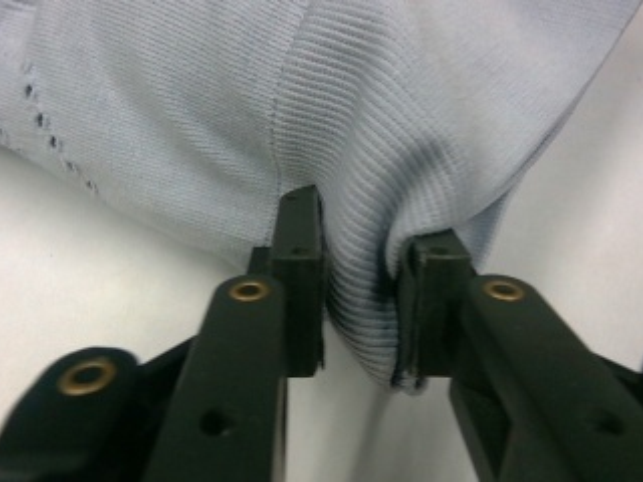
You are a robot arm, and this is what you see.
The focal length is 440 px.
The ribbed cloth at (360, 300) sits 9.8 cm from the camera.
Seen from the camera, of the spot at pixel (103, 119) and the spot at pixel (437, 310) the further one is the spot at pixel (103, 119).
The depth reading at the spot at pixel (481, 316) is 7.2 cm.
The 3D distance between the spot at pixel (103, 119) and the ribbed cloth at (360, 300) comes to 9.8 cm.
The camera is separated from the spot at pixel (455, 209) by 9.4 cm.
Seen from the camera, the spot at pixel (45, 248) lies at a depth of 16.5 cm.
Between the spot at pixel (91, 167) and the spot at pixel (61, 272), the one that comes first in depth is the spot at pixel (91, 167).
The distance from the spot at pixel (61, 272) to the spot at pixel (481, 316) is 15.2 cm.
